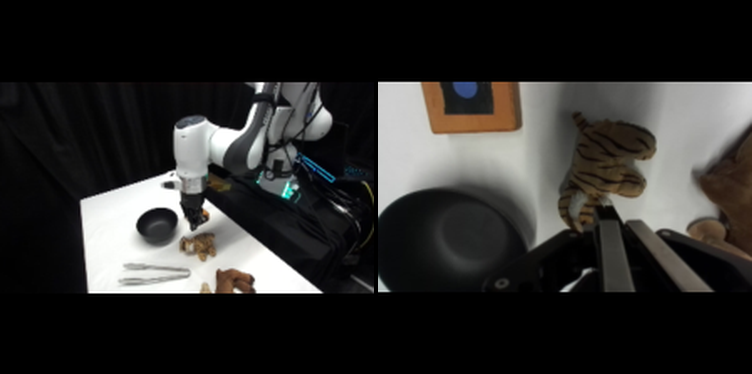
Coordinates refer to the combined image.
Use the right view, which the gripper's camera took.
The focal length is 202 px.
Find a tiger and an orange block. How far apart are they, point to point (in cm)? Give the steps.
Tiger: at (605, 167), depth ≈ 21.2 cm
Orange block: at (472, 106), depth ≈ 20.6 cm
Gap in the image plane ≈ 15.1 cm
Depth gap = 21.2 - 20.6 = 0.6 cm
Distance = √(gap in the image plane² + depth gap²) = √(15.1² + 0.6²) = 15.1 cm
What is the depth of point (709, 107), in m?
0.244
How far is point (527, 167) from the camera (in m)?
0.263
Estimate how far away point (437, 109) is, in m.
0.207
